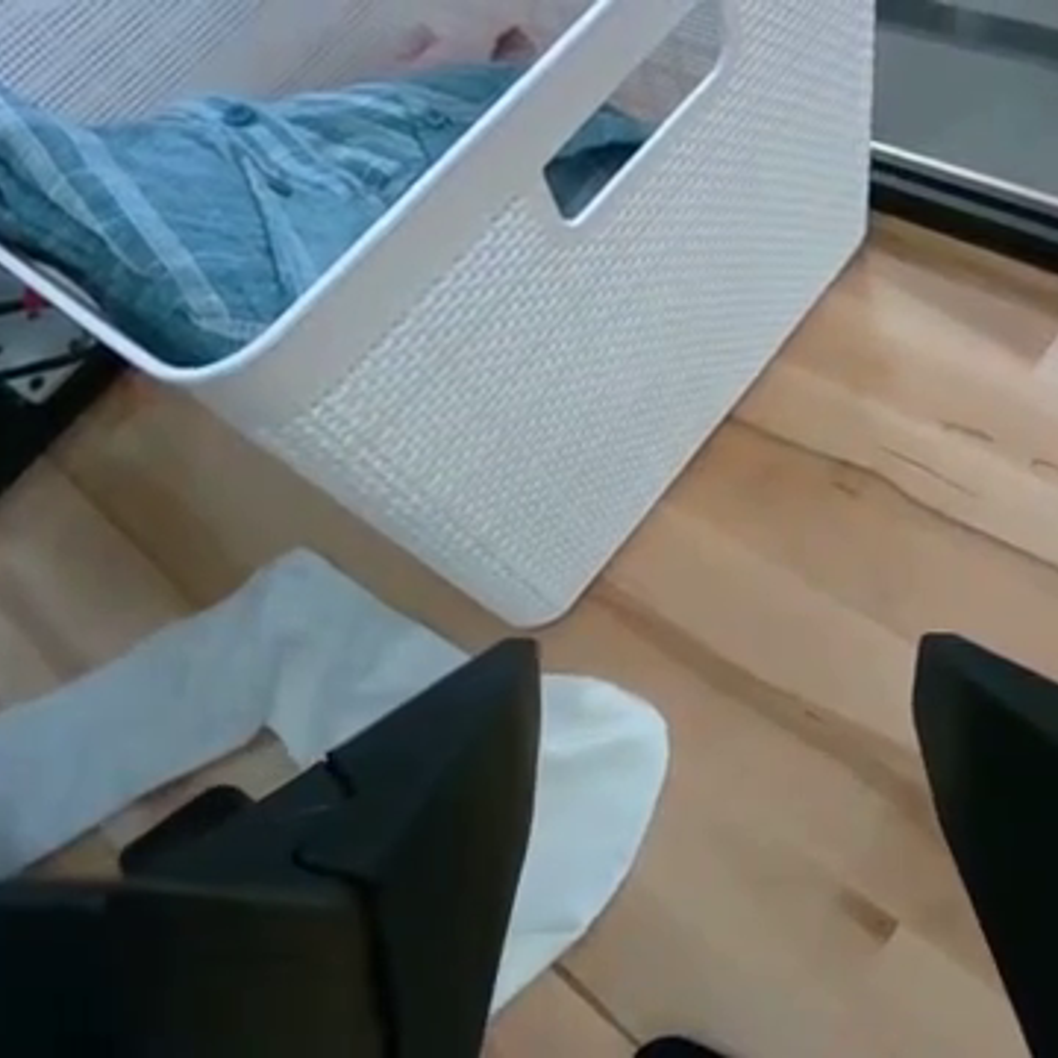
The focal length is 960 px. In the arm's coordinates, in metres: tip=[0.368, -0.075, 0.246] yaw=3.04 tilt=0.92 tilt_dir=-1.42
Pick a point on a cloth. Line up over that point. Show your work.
Cloth: at (198, 207)
Where the gripper would land: (936, 945)
Error right in the picture ≈ -0.183 m
Error up in the picture ≈ 0.199 m
Picture right, in the arm's axes = (cos(yaw), sin(yaw)) = (cos(3.04), sin(3.04)) = (-0.995, 0.101)
Picture up, in the arm's axes = (-sin(yaw), cos(yaw)) = (-0.101, -0.995)
Move = error right · picture right + error up · picture up = -0.183 · (-0.995, 0.101) + 0.199 · (-0.101, -0.995) = (0.162, -0.216) m
New position = tip + move = (0.368, -0.075) + (0.162, -0.216) = (0.530, -0.291) m
Distance to move = √(0.162² + (-0.216)²) = 0.270 m
Already lined up (within 0.02 m)? 0.270 ≥ 0.02, so no
